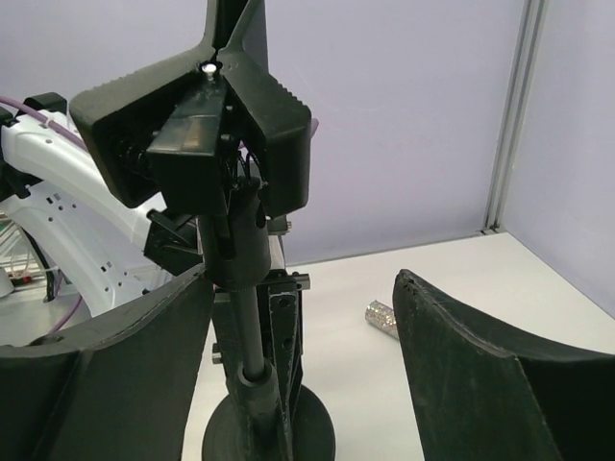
- What is the distance between the camera and pixel x=185, y=185? Answer in a sentence.
- From the look of it, pixel x=185, y=185 is 9.3 centimeters from the camera.
- Checking: how far is pixel x=576, y=163 from my camera right now? Answer in a sentence.
- The range from the camera to pixel x=576, y=163 is 67.3 centimeters.
- Please compare pixel x=411, y=317 and pixel x=218, y=181 and say which is nearer to the camera. Answer in a sentence.
- Of pixel x=411, y=317 and pixel x=218, y=181, the shallower in depth is pixel x=218, y=181.
- In the actual world, pixel x=4, y=307 is how far from pixel x=428, y=315? Answer in a sentence.
- Pixel x=4, y=307 and pixel x=428, y=315 are 94.1 centimeters apart.
- What's the z-distance of pixel x=4, y=307 from the camera? Answer in a sentence.
- From the lens, pixel x=4, y=307 is about 76.3 centimeters away.
- Where along the depth axis is pixel x=382, y=246, counting from the camera? Answer in a sentence.
- Looking through the camera, pixel x=382, y=246 is about 93.5 centimeters away.
- How much distance lies between pixel x=576, y=163 and pixel x=218, y=181, point to point? Answer in a sentence.
- The real-world distance between pixel x=576, y=163 and pixel x=218, y=181 is approximately 77.8 centimeters.
